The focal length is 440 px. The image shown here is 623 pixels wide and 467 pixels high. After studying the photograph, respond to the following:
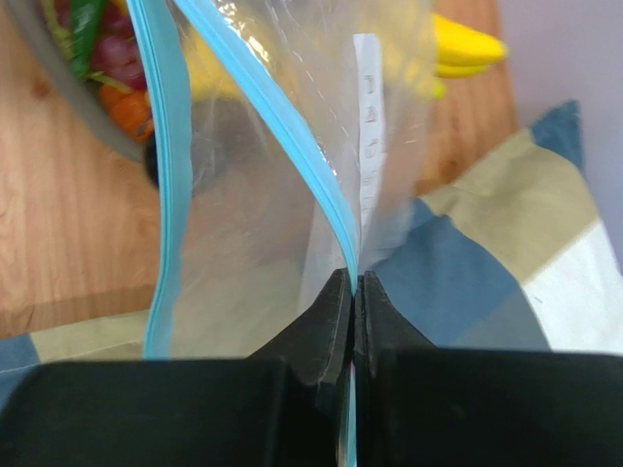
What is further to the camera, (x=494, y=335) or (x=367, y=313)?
(x=494, y=335)

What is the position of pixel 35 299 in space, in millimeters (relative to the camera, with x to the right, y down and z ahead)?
(-202, 49, 343)

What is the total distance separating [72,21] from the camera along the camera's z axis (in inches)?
11.32

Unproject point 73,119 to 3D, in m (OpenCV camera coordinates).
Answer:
(-0.188, -0.091, 0.366)

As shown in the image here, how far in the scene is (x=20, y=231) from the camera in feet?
1.127

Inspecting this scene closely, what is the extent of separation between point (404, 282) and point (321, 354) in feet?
0.944

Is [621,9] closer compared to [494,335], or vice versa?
[494,335]

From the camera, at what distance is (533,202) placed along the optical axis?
437mm

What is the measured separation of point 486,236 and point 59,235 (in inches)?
14.24

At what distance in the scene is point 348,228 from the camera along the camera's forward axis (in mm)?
92

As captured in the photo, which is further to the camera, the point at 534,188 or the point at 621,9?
the point at 621,9

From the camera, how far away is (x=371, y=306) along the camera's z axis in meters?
0.108

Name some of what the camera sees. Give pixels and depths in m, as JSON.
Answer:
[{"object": "zipper", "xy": [274, 100], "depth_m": 0.092}]

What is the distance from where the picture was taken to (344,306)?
109 millimetres

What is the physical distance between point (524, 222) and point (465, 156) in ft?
0.585

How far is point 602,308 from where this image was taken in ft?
1.344

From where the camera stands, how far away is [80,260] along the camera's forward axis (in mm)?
359
